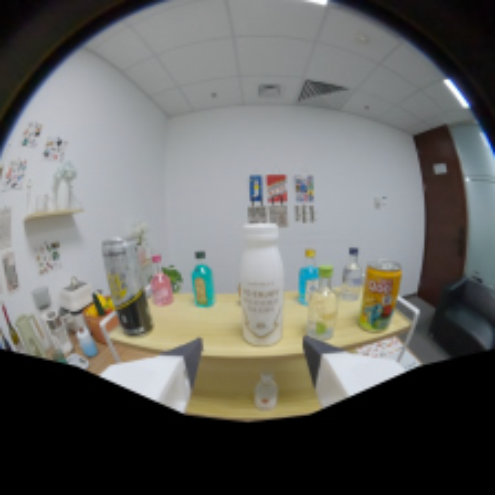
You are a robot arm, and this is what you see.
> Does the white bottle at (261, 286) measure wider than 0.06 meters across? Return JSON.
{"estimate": false}
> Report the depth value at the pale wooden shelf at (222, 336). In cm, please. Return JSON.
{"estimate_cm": 24.5}
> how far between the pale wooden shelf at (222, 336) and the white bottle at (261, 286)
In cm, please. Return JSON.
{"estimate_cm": 10.3}
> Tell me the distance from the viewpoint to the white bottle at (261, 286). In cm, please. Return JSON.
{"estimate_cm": 20.6}
